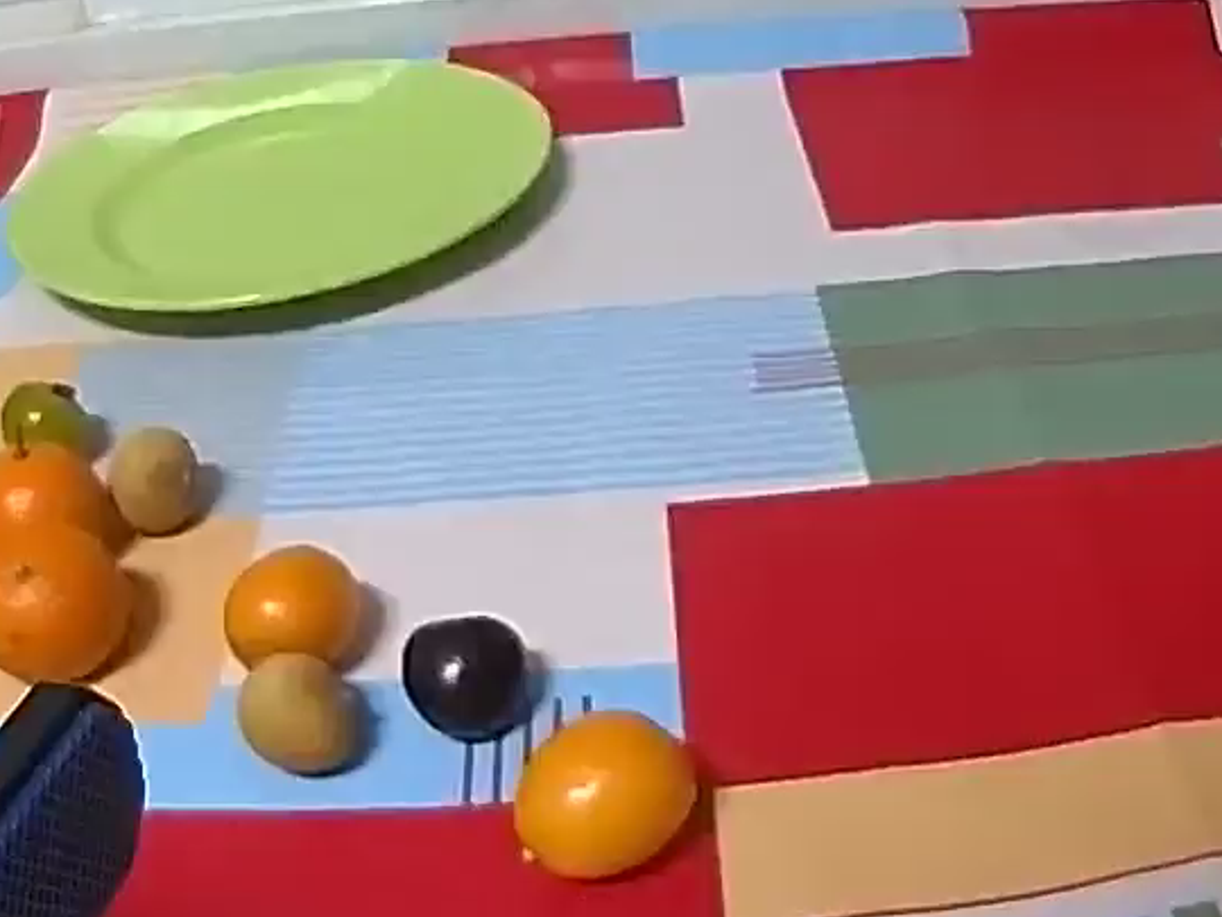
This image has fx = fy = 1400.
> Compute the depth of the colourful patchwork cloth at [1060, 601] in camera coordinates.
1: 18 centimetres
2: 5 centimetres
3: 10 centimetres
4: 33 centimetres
4: 33 centimetres
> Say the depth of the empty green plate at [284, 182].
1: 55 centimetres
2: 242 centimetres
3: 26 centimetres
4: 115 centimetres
1: 55 centimetres
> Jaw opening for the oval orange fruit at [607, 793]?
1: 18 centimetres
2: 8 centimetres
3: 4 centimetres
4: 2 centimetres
3: 4 centimetres
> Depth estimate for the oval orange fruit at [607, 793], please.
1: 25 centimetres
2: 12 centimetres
1: 25 centimetres
